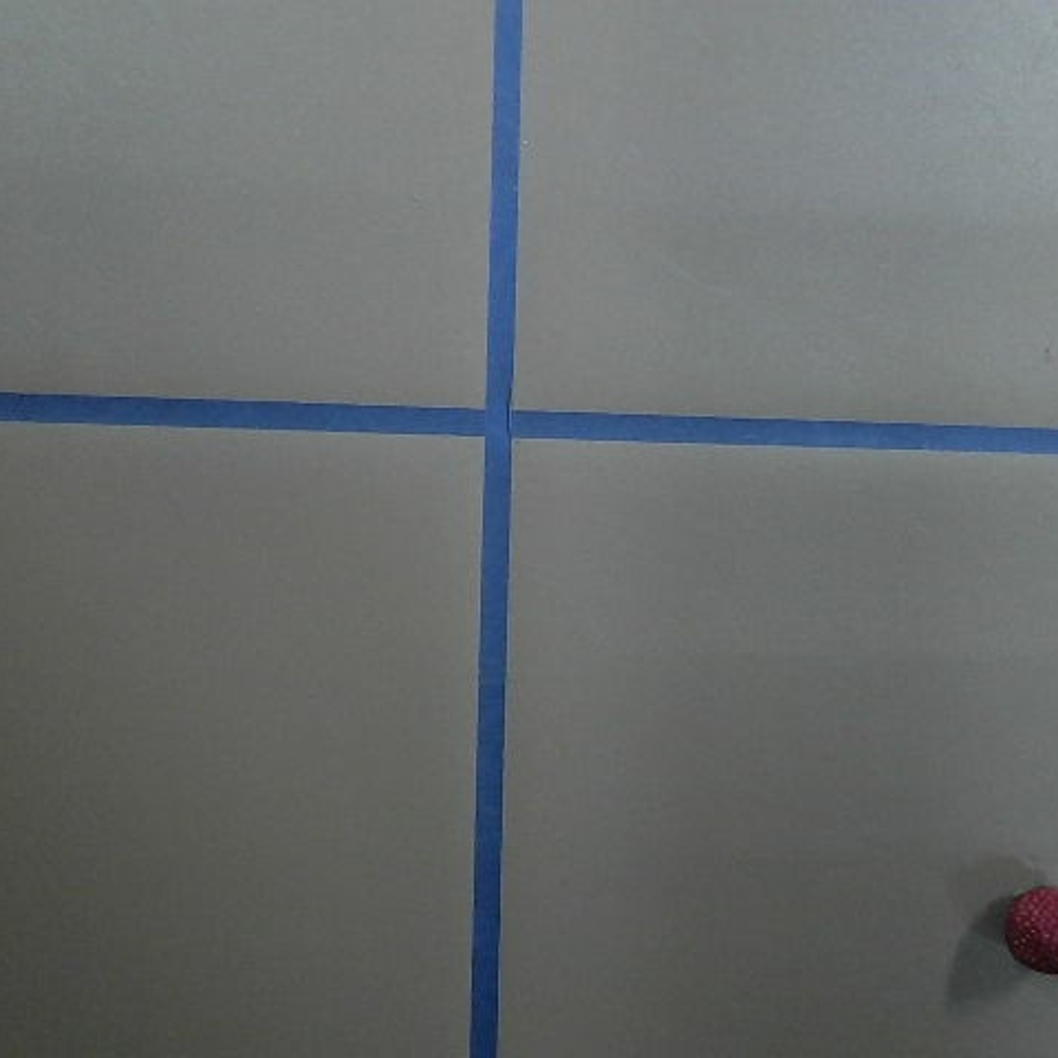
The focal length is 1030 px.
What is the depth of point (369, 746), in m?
0.365
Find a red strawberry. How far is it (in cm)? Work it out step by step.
Location: (1048, 924)
Edge pixels: (1050, 887), (1050, 973)
Apparent size = 973 - 887 = 86 px
Physical size ≈ 2.9 cm
Depth = focal length · physical size / apparent size = 1030 · 2.9 / 86 = 34.7 cm
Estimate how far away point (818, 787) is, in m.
0.379
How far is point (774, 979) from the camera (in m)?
0.378
